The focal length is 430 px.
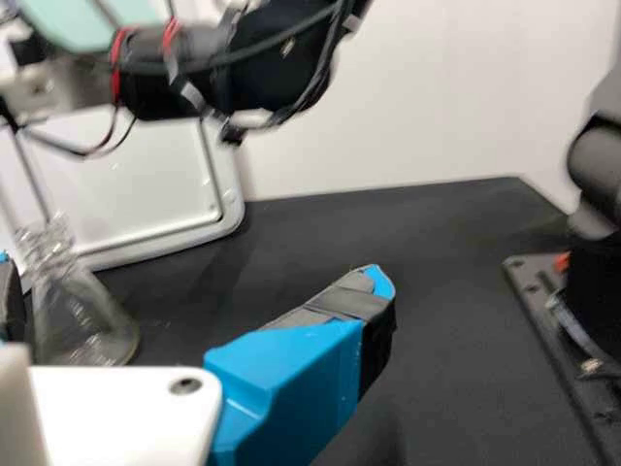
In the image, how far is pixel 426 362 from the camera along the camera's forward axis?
33.6 centimetres

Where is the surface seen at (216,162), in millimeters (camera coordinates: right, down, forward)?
(-125, -98, 592)

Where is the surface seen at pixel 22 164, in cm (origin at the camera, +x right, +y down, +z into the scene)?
(-34.4, -8.4, 53.1)

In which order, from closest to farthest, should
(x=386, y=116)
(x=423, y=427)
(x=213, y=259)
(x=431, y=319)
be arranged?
(x=423, y=427) < (x=431, y=319) < (x=213, y=259) < (x=386, y=116)

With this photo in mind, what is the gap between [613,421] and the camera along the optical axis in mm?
258

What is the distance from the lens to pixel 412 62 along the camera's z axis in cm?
64.1

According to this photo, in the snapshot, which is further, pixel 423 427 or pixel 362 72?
pixel 362 72

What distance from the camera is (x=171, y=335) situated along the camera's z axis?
0.425 metres

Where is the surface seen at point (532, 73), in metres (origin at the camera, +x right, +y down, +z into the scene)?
(0.323, -0.232, 0.635)

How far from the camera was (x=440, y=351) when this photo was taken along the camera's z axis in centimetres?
34.4

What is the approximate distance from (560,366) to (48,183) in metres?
0.576

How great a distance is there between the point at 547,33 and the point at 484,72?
9.1cm

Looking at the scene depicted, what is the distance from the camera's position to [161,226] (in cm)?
60.7

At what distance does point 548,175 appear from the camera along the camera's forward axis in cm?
69.4

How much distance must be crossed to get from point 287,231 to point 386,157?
0.217 meters

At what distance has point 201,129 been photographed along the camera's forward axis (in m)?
0.570

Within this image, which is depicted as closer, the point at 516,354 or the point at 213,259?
the point at 516,354

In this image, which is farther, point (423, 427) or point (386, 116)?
point (386, 116)

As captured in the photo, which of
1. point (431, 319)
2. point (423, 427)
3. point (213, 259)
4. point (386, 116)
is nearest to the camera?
point (423, 427)

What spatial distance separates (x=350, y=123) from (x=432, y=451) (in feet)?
1.713

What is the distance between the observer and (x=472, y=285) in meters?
0.422

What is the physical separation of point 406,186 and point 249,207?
0.263 metres

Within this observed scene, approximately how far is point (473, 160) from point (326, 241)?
0.980ft
